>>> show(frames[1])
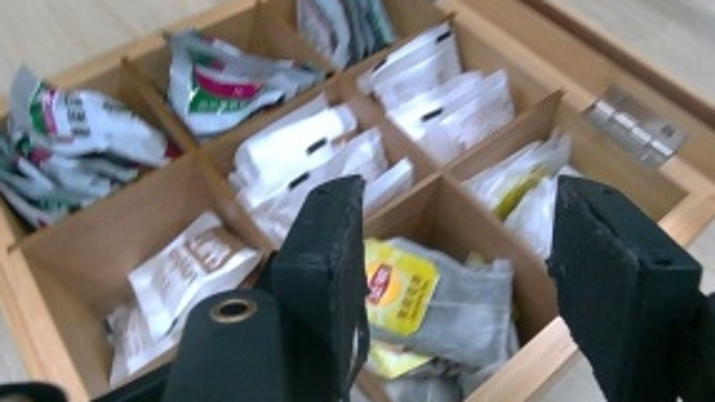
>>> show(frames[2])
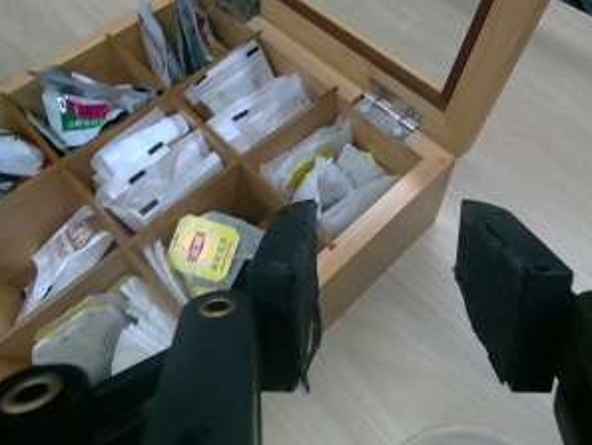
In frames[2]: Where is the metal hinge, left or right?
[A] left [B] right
B
